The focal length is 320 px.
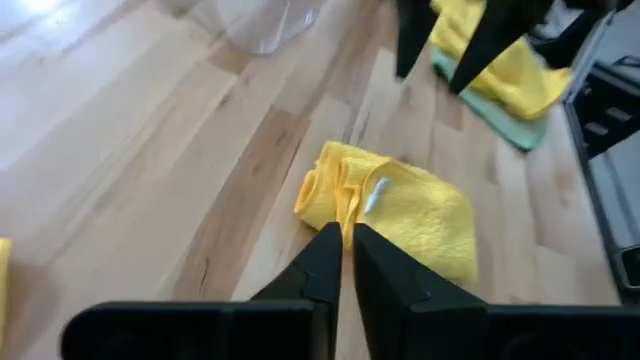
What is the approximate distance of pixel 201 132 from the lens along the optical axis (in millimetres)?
286

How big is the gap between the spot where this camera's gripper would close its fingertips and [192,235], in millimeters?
166

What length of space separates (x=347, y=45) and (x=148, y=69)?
0.245 meters

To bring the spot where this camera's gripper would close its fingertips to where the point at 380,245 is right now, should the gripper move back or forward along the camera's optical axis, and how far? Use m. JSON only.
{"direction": "back", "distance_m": 0.025}

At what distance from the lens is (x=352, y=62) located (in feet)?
1.347

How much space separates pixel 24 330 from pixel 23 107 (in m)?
0.169

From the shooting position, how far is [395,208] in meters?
0.247

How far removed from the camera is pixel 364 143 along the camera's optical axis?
341 mm

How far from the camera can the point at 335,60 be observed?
15.86 inches

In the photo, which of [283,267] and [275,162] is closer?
[283,267]

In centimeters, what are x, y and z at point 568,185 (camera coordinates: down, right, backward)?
(0.3, 31.5, -41.0)

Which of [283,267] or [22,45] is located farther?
[22,45]

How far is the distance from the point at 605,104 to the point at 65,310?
856mm

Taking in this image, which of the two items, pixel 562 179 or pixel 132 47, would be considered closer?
pixel 132 47

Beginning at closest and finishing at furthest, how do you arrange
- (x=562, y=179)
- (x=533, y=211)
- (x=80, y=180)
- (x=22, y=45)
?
(x=80, y=180) < (x=22, y=45) < (x=533, y=211) < (x=562, y=179)

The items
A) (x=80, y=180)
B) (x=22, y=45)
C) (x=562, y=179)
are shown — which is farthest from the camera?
(x=562, y=179)

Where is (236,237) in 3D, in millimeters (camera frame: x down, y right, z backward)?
(41, -65, -246)

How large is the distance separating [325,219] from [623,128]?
73.0 cm

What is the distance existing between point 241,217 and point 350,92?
0.205 meters

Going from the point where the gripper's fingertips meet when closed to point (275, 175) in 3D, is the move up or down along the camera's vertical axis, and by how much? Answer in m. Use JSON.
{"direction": "up", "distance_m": 0.026}

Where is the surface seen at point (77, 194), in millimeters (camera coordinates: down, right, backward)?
(8, -173, -227)

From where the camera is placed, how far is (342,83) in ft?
1.255

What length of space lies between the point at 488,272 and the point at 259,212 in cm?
21.7

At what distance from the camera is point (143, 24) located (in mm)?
335

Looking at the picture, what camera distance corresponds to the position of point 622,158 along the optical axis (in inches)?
91.88

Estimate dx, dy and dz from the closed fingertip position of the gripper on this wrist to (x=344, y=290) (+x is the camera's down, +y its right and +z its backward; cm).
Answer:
(6.4, 0.7, -14.0)

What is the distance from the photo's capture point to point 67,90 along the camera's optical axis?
267 mm
